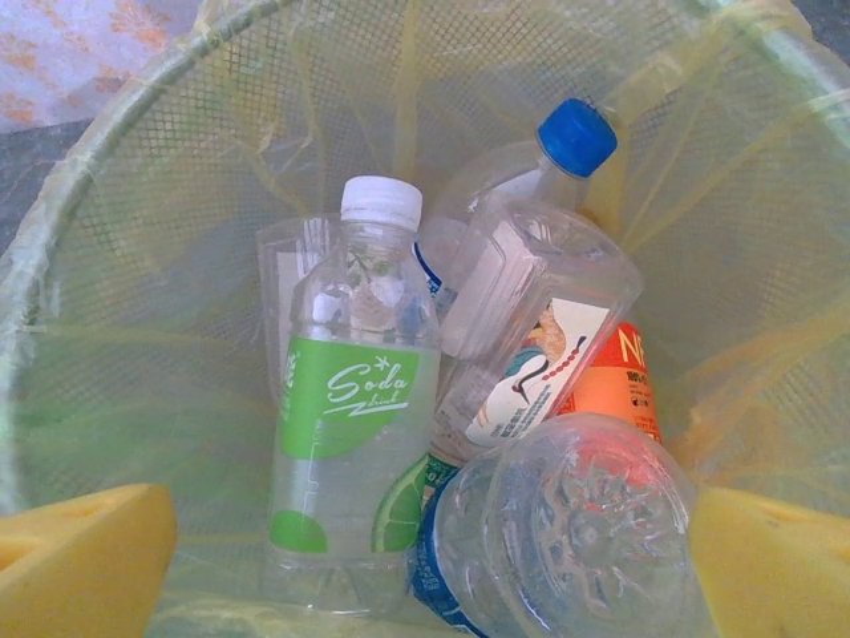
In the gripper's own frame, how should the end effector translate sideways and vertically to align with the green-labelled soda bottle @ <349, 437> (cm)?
2.8 cm to the left, then 4.3 cm down.

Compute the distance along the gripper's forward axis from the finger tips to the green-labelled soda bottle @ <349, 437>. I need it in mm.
73 mm.

